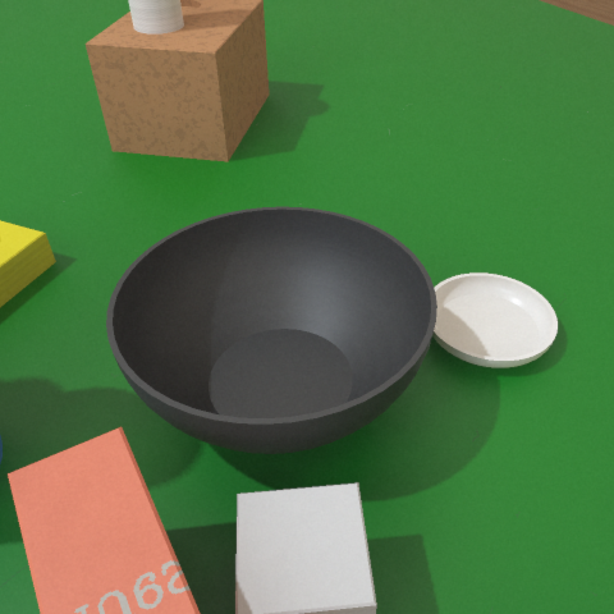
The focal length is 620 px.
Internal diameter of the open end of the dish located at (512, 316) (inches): 1.9 inches
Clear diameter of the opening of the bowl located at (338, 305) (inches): 3.9 inches
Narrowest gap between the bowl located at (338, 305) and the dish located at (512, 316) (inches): 0.7 inches
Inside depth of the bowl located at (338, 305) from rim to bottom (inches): 1.6 inches
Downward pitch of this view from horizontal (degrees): 41°
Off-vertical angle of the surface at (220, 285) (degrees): 37°
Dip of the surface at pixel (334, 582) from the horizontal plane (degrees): 0°
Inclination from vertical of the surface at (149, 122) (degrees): 0°
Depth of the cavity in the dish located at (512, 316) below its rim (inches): 0.3 inches
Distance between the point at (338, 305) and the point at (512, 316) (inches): 2.8 inches
